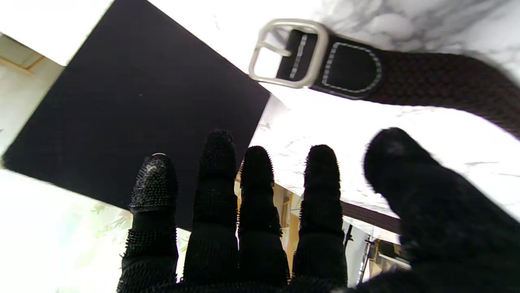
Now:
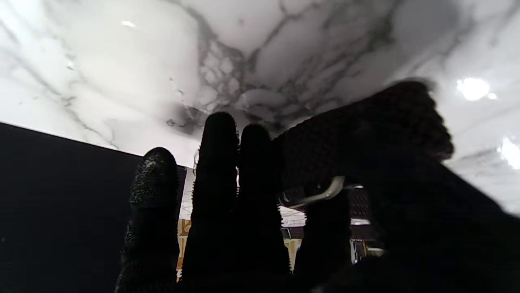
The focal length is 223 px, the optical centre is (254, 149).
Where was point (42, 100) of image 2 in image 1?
out of view
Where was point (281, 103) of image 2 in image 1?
[405, 37]
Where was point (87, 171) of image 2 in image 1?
[202, 65]
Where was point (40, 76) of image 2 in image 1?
out of view
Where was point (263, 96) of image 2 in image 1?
[393, 24]
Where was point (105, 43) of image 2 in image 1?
out of view
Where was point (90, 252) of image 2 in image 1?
[193, 128]
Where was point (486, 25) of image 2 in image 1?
out of view
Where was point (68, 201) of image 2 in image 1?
[186, 83]
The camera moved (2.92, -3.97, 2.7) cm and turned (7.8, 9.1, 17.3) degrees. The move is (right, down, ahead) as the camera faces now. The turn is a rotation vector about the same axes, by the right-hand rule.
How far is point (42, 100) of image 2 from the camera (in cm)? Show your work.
Same point in image 1: out of view, so can't triangulate
Depth by eye ≈ 11.3 cm
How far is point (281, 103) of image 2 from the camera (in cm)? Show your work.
Same point in image 1: (405, 37)
Lens distortion: small
Corrected for the turn = (405, 37) rotated by (-7.8, -9.1, -17.3) degrees = (322, 50)
Shift in y = 50 - 103 = -53 px
Pixels from centre = 50 - 149 = -99 px
Depth = (focal length * move down - pixels from centre * move ahead) / shift = (223 * (-3.97) - (-99) * 2.7) / (-53) = (-885.31 - (-267.3)) / (-53) = -618.01 / (-53) = 11.7 cm
